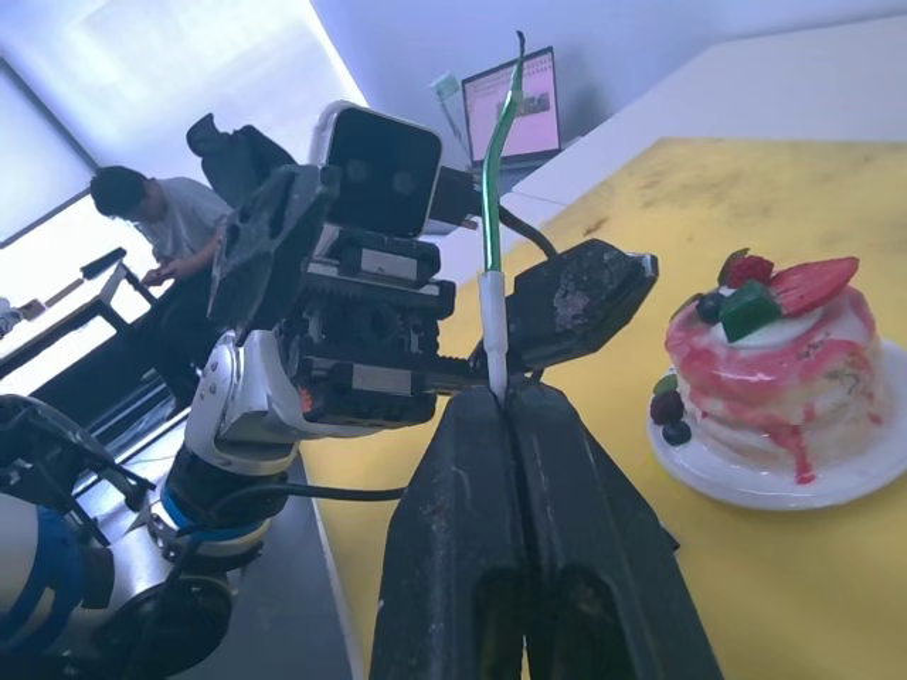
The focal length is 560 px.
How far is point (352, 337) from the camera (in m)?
0.184
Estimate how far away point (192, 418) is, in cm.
29.1
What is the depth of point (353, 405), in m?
0.177
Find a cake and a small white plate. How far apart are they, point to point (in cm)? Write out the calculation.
Cake: pixel (775, 353), depth ≈ 22.6 cm
Small white plate: pixel (739, 485), depth ≈ 25.3 cm
Difference in the image plane ≈ 6.1 cm
Depth difference = 25.3 - 22.6 = 2.7 cm
Straight-line distance = √(difference in the image plane² + depth difference²) = √(6.1² + 2.7²) = 6.7 cm
